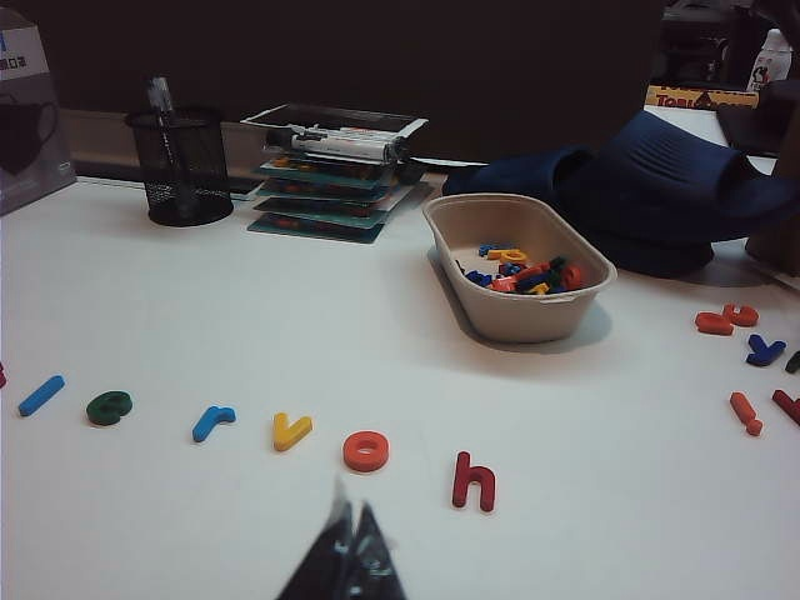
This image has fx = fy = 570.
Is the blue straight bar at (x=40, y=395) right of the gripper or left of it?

left

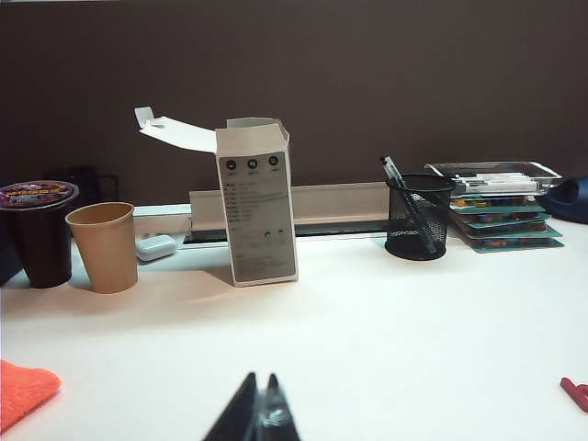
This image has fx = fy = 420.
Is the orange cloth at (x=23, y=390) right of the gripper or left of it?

left

